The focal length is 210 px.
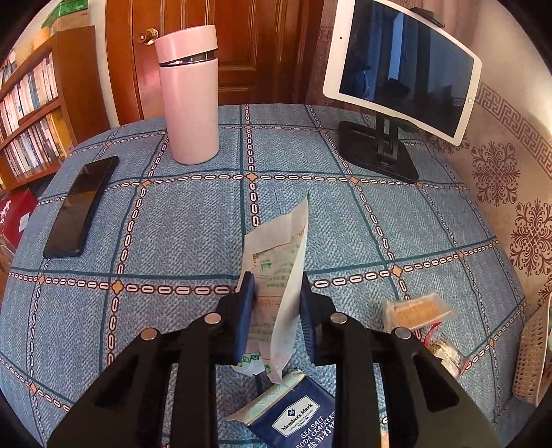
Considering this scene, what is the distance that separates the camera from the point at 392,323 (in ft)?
0.416

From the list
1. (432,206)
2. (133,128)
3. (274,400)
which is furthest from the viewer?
(133,128)

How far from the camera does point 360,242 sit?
7.50 inches

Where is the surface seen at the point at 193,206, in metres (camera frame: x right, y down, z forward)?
(-0.080, -0.020, 0.199)

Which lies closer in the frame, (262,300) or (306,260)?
(262,300)

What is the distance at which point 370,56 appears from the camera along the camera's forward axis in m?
0.172

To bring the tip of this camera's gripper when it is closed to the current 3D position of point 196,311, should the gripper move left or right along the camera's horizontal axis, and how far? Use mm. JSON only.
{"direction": "left", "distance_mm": 56}

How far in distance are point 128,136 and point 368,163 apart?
394 mm

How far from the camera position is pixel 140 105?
2.091 feet

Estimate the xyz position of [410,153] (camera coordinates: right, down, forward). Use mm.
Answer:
(261, -140, 328)

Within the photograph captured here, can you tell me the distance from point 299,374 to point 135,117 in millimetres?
986

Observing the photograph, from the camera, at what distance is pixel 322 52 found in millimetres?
456

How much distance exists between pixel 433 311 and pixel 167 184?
291 millimetres

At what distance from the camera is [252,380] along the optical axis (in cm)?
11.3

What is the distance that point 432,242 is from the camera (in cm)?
19.9

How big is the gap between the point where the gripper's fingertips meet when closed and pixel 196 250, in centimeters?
7.8

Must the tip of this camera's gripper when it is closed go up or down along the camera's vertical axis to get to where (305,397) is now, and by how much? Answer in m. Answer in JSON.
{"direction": "down", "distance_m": 0.070}

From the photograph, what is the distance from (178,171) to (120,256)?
12.1cm

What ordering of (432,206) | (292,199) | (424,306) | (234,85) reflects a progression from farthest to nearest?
(234,85), (432,206), (292,199), (424,306)

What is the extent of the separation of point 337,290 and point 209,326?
117 millimetres

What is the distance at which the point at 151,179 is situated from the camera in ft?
0.718

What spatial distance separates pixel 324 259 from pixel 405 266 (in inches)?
3.42

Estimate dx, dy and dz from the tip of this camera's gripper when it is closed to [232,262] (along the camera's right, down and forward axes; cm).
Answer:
(-3.3, -0.6, 3.7)

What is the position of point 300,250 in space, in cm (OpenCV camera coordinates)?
(1.3, 1.2, 10.3)

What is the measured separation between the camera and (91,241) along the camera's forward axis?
0.524ft

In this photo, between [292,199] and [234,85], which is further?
[234,85]

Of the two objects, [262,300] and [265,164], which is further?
[265,164]
